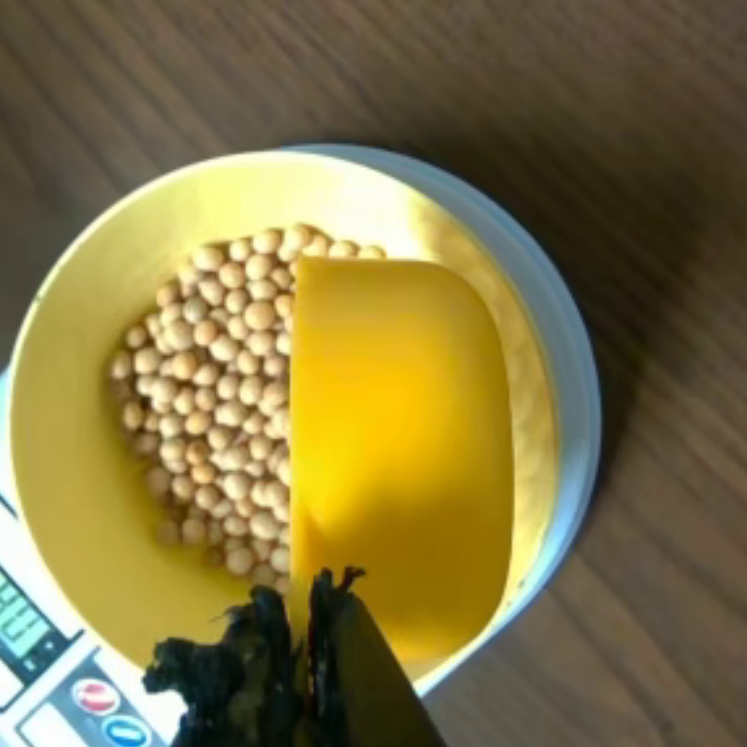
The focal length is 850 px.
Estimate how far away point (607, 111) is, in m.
0.239
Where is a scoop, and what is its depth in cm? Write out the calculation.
Location: (400, 377)
Opposite edges: (293, 464), (513, 464)
Size in pixels = 513 − 293 = 220 px
True size ≈ 3.1 cm
Distance from the camera = focal length × true size ÷ size in pixels = 850 × 3.1 ÷ 220 = 12.0 cm
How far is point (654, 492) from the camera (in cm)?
24.2
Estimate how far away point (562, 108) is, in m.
0.241
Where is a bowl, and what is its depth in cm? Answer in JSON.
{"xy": [144, 591], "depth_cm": 20.1}
